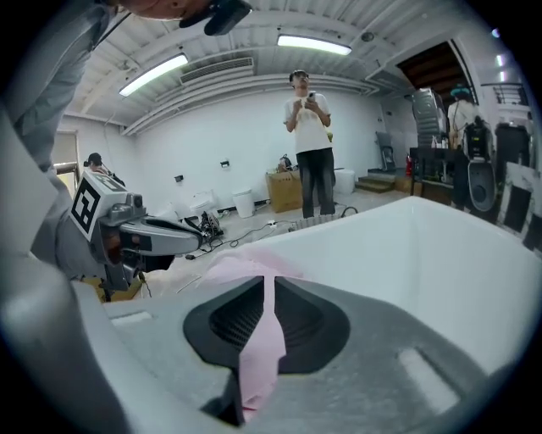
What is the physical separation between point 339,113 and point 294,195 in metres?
2.470

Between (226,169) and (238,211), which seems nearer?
(238,211)

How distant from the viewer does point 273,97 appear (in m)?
2.183

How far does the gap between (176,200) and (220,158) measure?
4.886 ft

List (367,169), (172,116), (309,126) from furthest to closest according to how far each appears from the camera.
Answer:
(367,169) > (172,116) > (309,126)

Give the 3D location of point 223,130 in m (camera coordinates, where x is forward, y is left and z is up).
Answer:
(2.341, 0.919, 1.749)

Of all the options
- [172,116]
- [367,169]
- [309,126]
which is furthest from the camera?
[367,169]

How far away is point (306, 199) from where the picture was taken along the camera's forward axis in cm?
136.2

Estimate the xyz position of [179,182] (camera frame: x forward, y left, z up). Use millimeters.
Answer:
(2587, 2057, 732)

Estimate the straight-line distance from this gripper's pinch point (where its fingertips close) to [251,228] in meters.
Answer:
1.680

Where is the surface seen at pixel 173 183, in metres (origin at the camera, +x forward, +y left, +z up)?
(2.576, 2.225, 0.722)

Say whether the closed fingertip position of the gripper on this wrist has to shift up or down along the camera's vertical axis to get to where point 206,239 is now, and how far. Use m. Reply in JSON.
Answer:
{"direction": "down", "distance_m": 0.283}

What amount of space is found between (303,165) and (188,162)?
254.9 cm

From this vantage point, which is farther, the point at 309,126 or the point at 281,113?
the point at 281,113

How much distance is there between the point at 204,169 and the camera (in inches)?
101.09

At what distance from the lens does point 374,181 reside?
2.390 metres

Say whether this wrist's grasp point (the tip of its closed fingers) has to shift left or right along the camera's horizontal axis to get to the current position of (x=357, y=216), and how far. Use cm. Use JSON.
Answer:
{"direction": "right", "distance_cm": 26.0}

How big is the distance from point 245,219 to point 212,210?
851 millimetres

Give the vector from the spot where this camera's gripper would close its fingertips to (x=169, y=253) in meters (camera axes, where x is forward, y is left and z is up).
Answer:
(0.029, 0.117, 0.004)

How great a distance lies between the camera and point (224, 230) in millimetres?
1848

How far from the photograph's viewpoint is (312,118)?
100.9 centimetres

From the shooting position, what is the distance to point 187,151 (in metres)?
2.390

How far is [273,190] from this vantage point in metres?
2.033

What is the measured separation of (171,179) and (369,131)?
5.151 m

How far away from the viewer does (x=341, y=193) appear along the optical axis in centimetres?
251.5

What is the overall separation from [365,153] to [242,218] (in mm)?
3487

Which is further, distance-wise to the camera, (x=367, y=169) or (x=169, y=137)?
(x=367, y=169)
